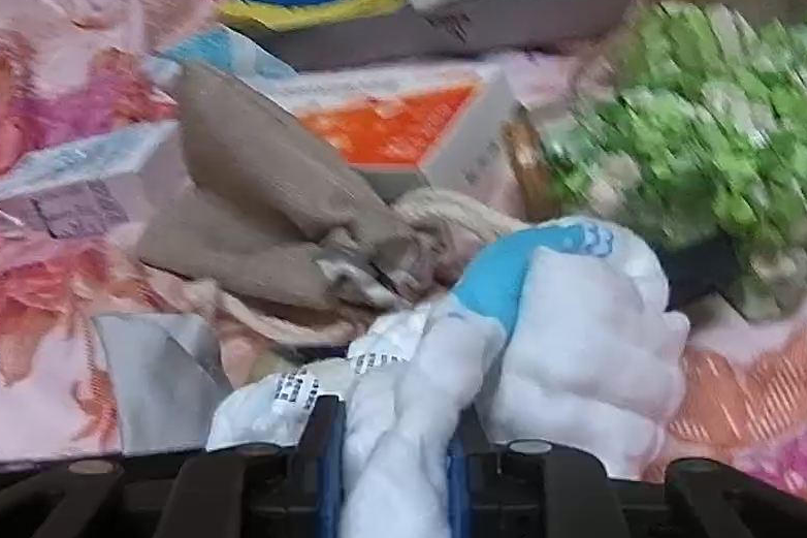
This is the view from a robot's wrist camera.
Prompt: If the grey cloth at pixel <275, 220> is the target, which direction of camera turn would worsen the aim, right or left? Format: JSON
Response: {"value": "right"}

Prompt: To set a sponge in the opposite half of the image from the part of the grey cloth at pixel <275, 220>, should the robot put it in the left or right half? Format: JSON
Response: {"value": "right"}

